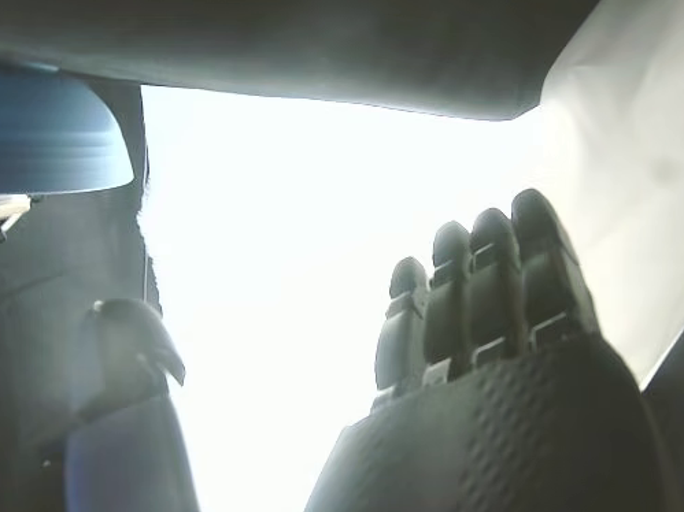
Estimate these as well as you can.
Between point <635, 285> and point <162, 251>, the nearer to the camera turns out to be point <635, 285>.
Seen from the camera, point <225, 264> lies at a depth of 57 centimetres.
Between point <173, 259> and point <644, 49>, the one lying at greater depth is point <173, 259>.
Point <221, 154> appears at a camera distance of 51 centimetres.
